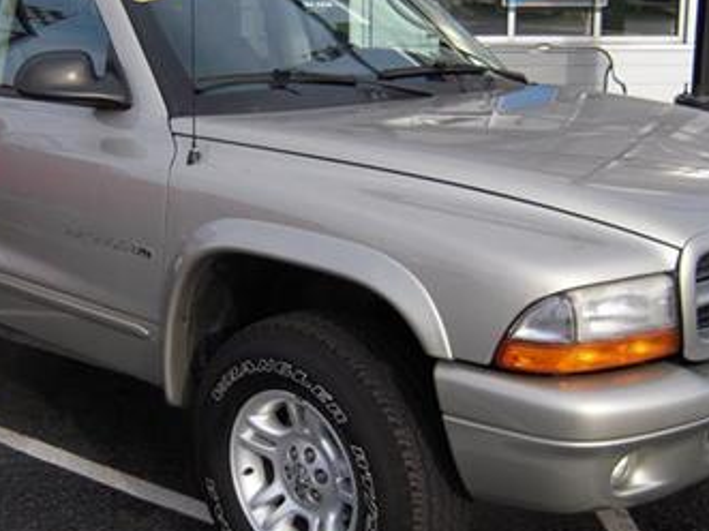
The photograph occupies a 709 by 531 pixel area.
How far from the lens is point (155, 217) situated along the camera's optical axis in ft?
11.5

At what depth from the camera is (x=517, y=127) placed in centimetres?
352

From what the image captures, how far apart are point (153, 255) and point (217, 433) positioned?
0.58 metres

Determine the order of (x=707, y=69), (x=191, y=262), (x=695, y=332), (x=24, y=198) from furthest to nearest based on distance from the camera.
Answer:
(x=707, y=69) > (x=24, y=198) > (x=191, y=262) > (x=695, y=332)

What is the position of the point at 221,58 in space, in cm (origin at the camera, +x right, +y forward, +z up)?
(-43, 374, 67)

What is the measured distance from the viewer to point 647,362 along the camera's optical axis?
9.37 feet

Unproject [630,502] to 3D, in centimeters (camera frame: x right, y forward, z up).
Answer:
(66, 284, -56)

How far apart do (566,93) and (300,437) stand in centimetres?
177

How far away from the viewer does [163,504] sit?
4.05m

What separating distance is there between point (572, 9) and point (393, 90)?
8860mm

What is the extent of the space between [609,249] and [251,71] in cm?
148

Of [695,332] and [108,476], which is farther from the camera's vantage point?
[108,476]

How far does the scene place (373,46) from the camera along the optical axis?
13.6ft

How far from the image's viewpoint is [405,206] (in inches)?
117

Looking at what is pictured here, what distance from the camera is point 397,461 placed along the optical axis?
295 centimetres

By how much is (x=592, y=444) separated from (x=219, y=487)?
123cm

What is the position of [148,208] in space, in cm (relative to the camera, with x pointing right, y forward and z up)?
(-63, 354, 17)

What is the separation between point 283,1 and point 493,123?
96 cm

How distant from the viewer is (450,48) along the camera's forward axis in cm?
448

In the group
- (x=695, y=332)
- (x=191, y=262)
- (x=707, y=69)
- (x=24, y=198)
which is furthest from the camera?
(x=707, y=69)

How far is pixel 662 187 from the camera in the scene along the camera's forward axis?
3035 mm

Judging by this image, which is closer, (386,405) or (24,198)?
(386,405)

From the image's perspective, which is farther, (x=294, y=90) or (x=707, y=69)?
(x=707, y=69)
